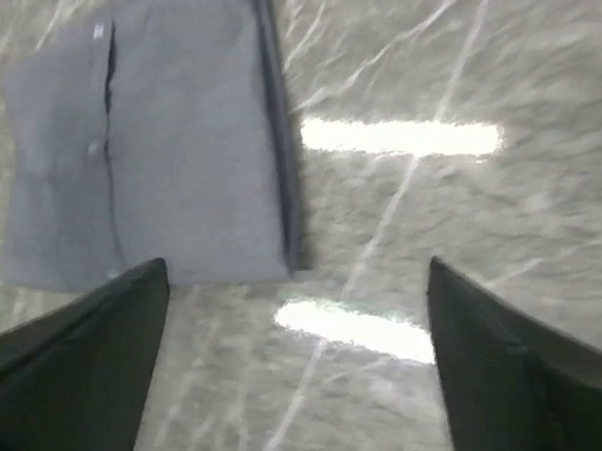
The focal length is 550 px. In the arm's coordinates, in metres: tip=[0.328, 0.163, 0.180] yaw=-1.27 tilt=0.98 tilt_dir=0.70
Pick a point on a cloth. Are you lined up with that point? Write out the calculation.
Cloth: at (150, 112)
Where the gripper would land if lowered straight down: (471, 239)
Offset right in the image ≈ -0.207 m
Offset up in the image ≈ 0.082 m
Image right, in the arm's axes = (cos(yaw), sin(yaw)) = (cos(-1.27), sin(-1.27)) = (0.296, -0.955)
Image up, in the arm's axes = (-sin(yaw), cos(yaw)) = (0.955, 0.296)
Move = offset right · image right + offset up · image up = -0.207 · (0.296, -0.955) + 0.082 · (0.955, 0.296) = (0.017, 0.222) m
Goal = tip + move = (0.328, 0.163) + (0.017, 0.222) = (0.345, 0.385) m
Distance to move = √(0.017² + 0.222²) = 0.223 m
Lined up (within 0.02 m)? 0.223 ≥ 0.02, so no
